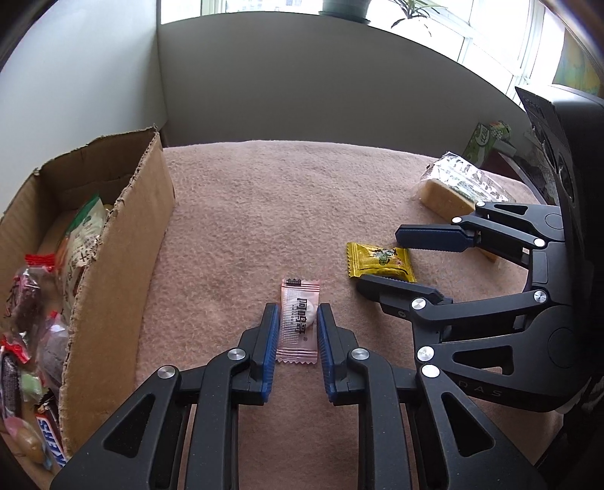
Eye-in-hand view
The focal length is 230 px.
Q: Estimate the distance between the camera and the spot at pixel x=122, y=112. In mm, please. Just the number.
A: 305
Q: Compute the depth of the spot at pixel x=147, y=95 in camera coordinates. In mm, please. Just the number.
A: 388
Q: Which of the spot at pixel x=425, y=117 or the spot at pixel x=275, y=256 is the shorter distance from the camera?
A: spot at pixel x=275, y=256
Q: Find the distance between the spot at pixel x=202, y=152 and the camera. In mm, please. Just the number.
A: 207
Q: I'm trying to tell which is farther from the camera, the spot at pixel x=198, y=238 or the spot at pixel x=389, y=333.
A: spot at pixel x=198, y=238
